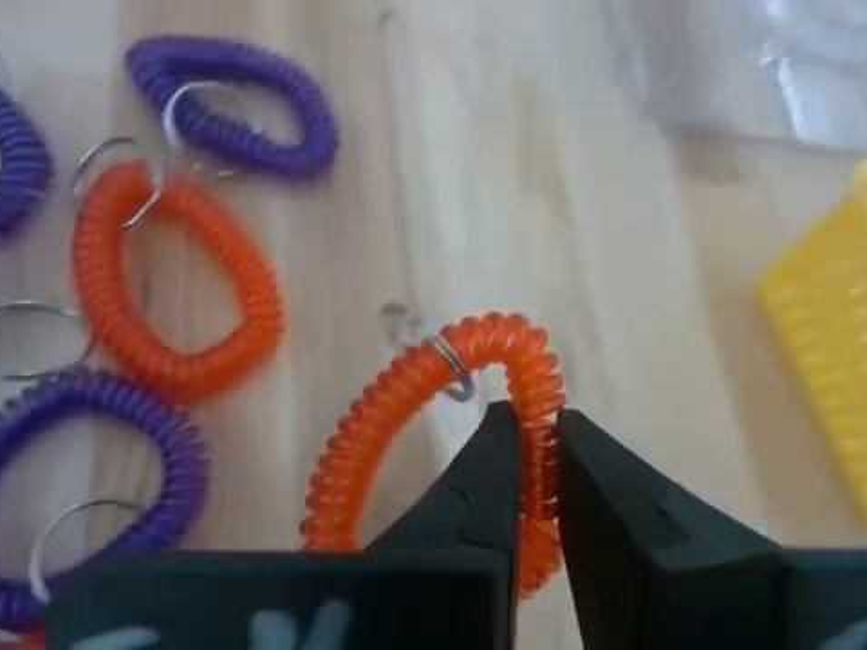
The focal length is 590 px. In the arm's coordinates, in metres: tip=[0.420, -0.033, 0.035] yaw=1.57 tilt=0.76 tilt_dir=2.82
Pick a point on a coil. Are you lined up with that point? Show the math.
Coil: at (530, 390)
Going straight down, the gripper lands at: (465, 463)
Error right in the picture ≈ -0.004 m
Error up in the picture ≈ 0.005 m
Picture right, in the arm's axes = (cos(yaw), sin(yaw)) = (cos(1.57), sin(1.57)) = (0.001, 1.000)
Picture up, in the arm's axes = (-sin(yaw), cos(yaw)) = (-1.000, 0.001)
Move = error right · picture right + error up · picture up = -0.004 · (0.001, 1.000) + 0.005 · (-1.000, 0.001) = (-0.005, -0.004) m
New position = tip + move = (0.420, -0.033) + (-0.005, -0.004) = (0.415, -0.037) m
Distance to move = √((-0.005)² + (-0.004)²) = 0.006 m
Lined up (within 0.02 m)? 0.006 < 0.02, so yes
